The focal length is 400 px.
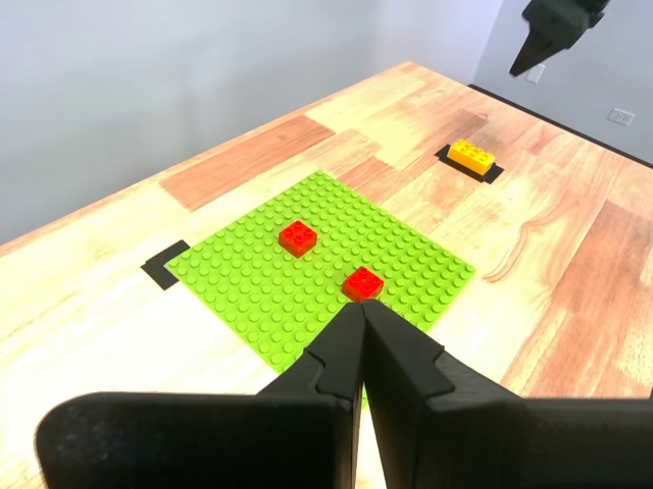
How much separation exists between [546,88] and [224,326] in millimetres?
2648

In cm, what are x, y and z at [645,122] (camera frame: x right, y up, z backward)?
(173.3, 65.2, -214.0)

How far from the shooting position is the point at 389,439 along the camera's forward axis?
77mm

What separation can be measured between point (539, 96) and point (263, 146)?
242.0 cm

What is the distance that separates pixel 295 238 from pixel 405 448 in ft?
1.275

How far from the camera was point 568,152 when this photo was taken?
69.5cm

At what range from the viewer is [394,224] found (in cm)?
51.8

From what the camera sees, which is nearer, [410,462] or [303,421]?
[303,421]

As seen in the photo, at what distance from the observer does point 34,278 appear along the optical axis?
0.406 metres

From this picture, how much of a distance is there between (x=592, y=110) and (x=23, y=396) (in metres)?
2.790

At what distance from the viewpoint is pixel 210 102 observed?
1.193m

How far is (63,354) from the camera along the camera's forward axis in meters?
0.357

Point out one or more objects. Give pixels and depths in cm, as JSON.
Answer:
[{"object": "plate", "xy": [255, 284], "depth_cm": 42.8}]

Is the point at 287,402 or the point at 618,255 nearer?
the point at 287,402

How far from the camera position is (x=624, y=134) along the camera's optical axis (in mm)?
2228

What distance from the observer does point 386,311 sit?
9.6 centimetres

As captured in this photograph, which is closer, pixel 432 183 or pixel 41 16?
pixel 432 183

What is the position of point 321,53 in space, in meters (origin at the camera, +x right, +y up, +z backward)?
(-0.006, 0.687, -1.441)
